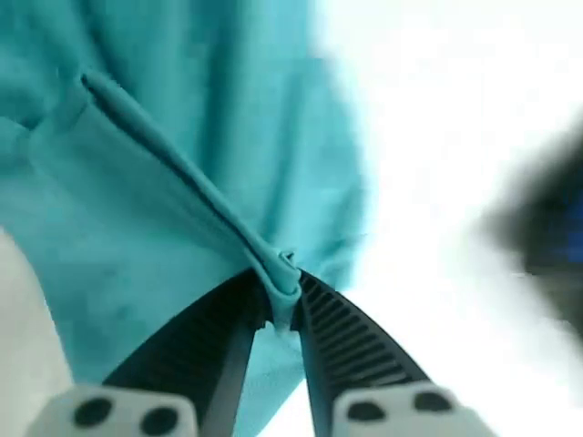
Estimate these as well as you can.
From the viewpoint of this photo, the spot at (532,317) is 22.7 cm away.
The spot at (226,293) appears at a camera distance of 12.2 cm.
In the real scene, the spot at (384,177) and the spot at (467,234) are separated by 5.5 cm, point to point.
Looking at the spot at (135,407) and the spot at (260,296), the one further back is the spot at (260,296).
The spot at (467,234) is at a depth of 21.4 cm.
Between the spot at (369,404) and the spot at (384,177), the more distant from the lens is the spot at (384,177).
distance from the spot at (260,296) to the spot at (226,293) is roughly 1.1 cm
